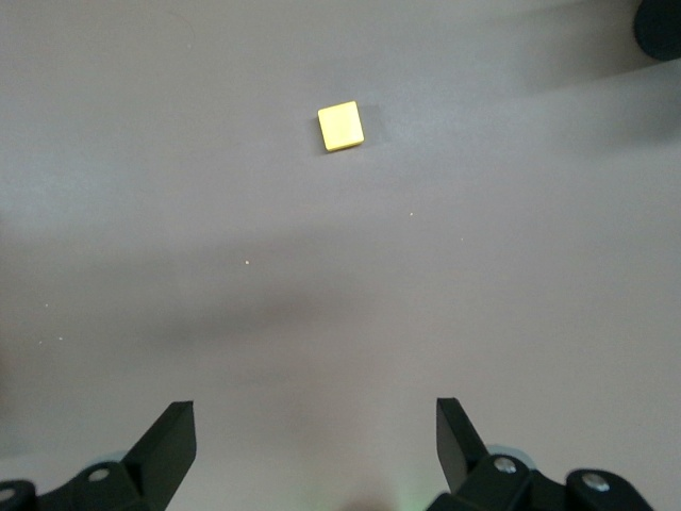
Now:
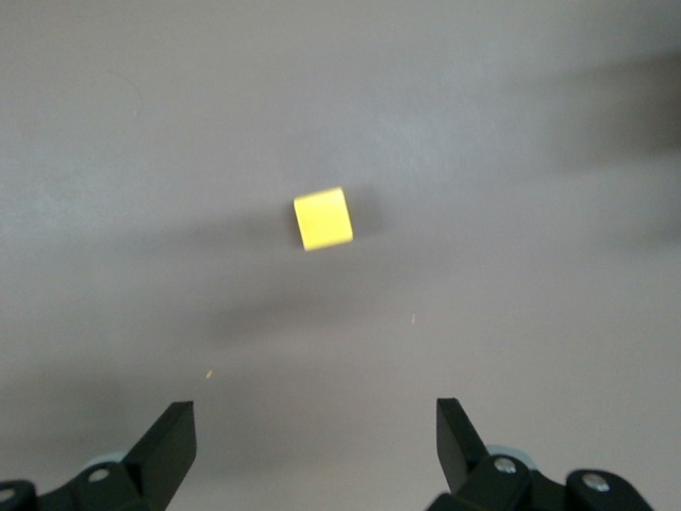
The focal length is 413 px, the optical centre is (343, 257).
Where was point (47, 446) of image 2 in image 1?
[117, 324]
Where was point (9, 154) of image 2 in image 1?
[89, 81]
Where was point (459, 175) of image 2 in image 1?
[447, 94]
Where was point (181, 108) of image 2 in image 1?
[227, 41]
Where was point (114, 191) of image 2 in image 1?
[173, 110]
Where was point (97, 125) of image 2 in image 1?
[160, 56]
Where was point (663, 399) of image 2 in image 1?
[611, 279]
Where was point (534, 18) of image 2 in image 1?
out of view
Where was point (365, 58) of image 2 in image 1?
[373, 0]
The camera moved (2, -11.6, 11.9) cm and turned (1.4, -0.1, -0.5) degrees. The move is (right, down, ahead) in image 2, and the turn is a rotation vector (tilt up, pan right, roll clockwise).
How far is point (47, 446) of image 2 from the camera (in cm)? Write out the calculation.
Match in image 1: (117, 324)
Lens distortion: small
Corrected for the turn = (117, 324) rotated by (-1.4, 0.1, 0.5) degrees = (116, 332)
Parallax in y = 332 - 446 = -114 px
Pixels from centre = 332 - 257 = 75 px
Depth = (focal length × move down - pixels from centre × move ahead) / parallax = (413 × (-11.6) - 75 × 11.9) / (-114) = (-4790.8 - 892.5) / (-114) = -5683.3 / (-114) = 49.9 cm
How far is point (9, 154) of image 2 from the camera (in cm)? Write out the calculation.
Match in image 1: (89, 81)
Lens distortion: small
Corrected for the turn = (89, 81) rotated by (-1.4, 0.1, 0.5) degrees = (94, 91)
Parallax in x = 94 - 9 = 85 px
Pixels from centre = 94 - 343 = -249 px
Depth = (focal length × move right - pixels from centre × move ahead) / parallax = (413 × 2 - (-249) × 11.9) / 85 = (826 - (-2963.1)) / 85 = 3789.1 / 85 = 44.6 cm
